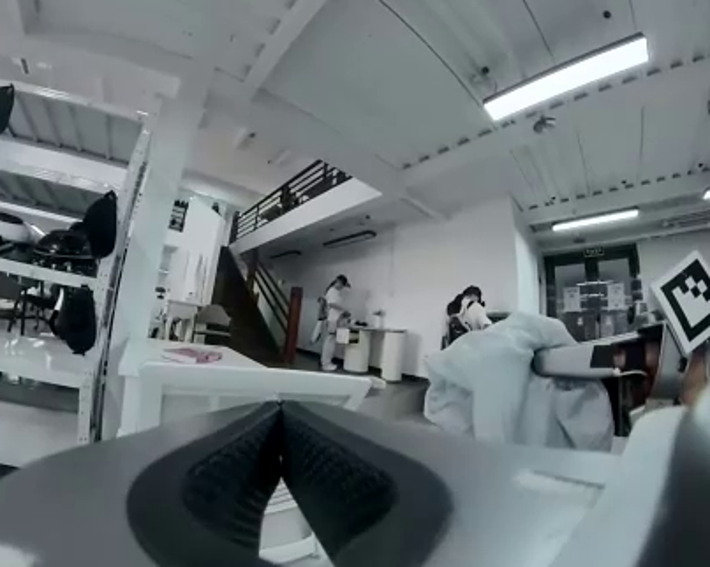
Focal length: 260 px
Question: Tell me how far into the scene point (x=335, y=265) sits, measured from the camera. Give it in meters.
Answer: 5.55

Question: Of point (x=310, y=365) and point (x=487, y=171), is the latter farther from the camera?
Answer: no

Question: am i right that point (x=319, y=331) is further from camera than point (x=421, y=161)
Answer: yes

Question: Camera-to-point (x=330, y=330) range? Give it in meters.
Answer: 4.38

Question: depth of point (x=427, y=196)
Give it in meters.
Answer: 3.70

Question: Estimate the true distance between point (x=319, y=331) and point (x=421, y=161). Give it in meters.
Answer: 3.07

